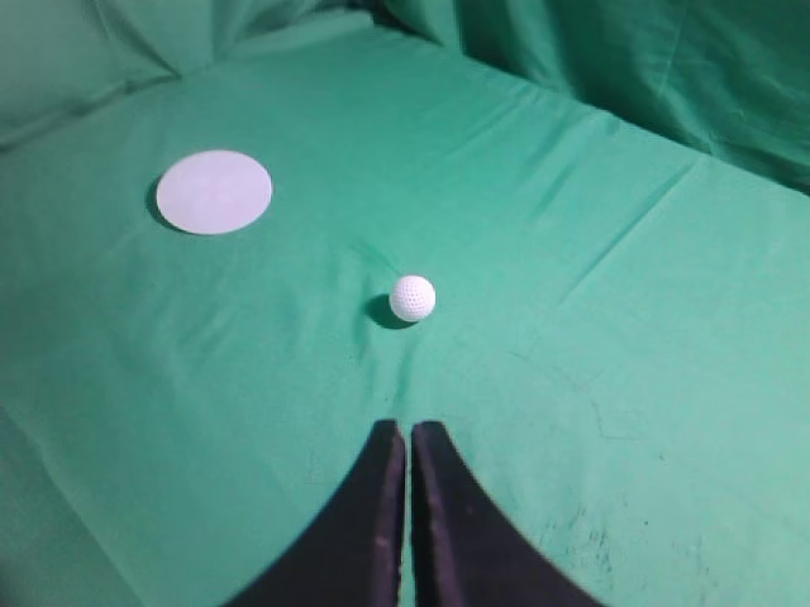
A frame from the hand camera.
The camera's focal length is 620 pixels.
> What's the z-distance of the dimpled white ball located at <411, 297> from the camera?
Its depth is about 20.4 inches.
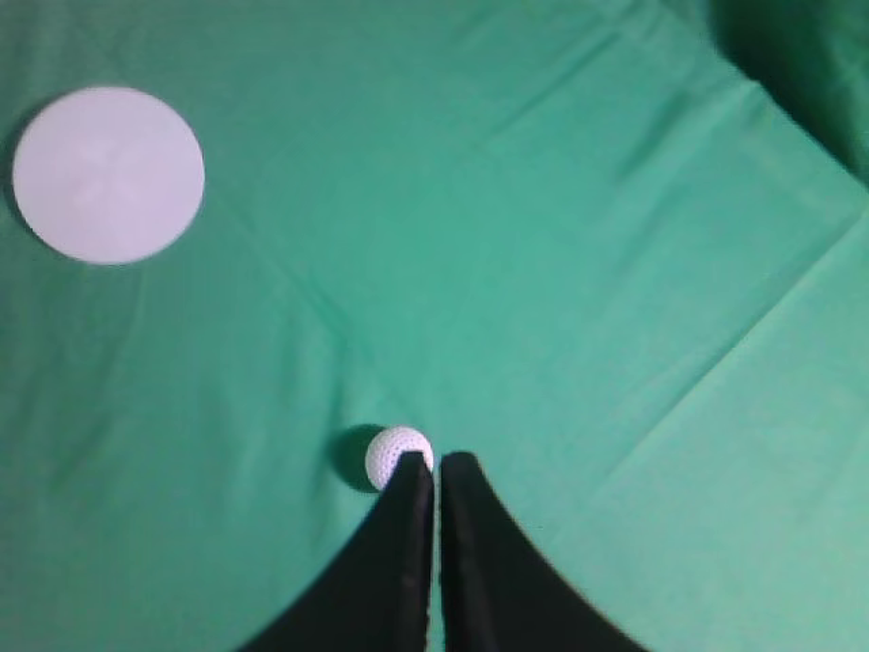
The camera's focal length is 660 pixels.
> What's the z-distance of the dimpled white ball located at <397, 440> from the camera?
Its depth is about 15.5 inches.
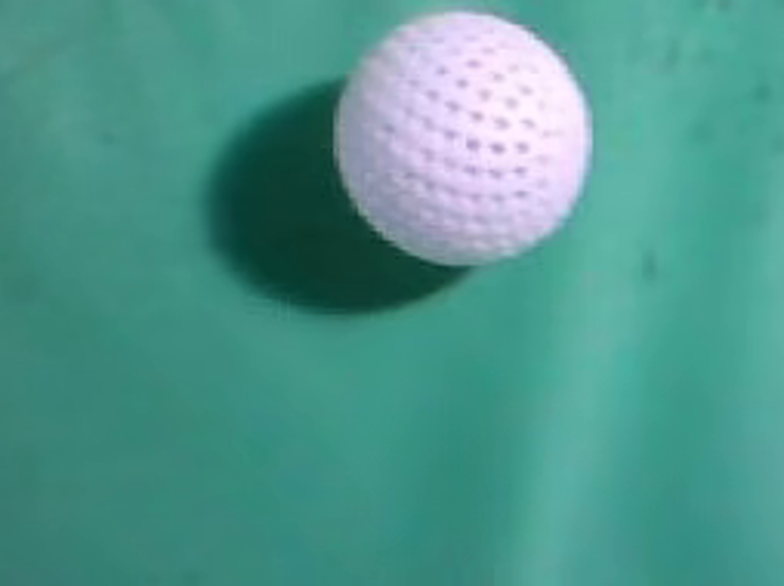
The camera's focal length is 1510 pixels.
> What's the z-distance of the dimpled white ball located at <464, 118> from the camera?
Its depth is about 8.8 inches.
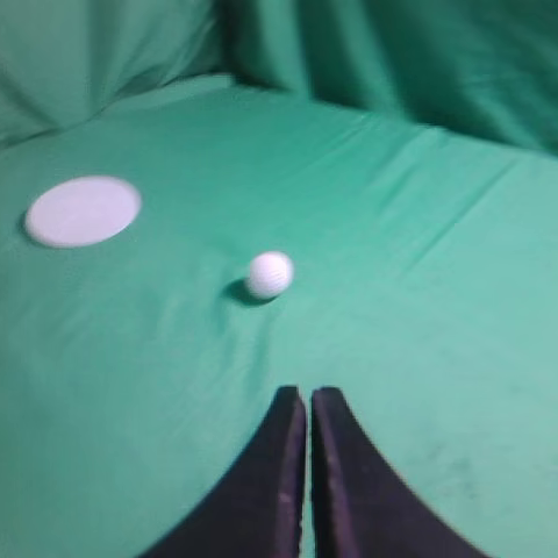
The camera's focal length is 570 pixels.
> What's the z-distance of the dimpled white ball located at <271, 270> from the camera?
Its depth is about 19.7 inches.
